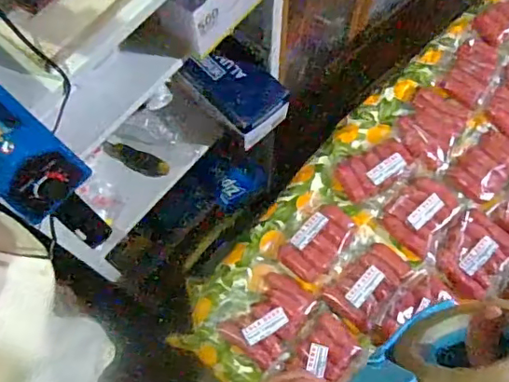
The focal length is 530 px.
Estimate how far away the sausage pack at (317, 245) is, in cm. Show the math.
Endpoints: (345, 213), (294, 275)
Physical span ≈ 13.0 cm
Span in pixels = √((345 − 294)² + (275 − 213)²) = 80 px
Distance = focal length × physical span ÷ span in pixels = 530 × 13.0 ÷ 80 = 86.1 cm
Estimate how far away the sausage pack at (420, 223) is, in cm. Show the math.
Endpoints: (448, 186), (396, 245)
Physical span ≈ 12.9 cm
Span in pixels = √((448 − 396)² + (245 − 186)²) = 79 px
Distance = focal length × physical span ÷ span in pixels = 530 × 12.9 ÷ 79 = 86.5 cm
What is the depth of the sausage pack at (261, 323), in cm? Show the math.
Endpoints: (299, 284), (241, 354)
Physical span ≈ 14.0 cm
Span in pixels = √((299 − 241)² + (354 − 284)²) = 91 px
Distance = focal length × physical span ÷ span in pixels = 530 × 14.0 ÷ 91 = 81.5 cm
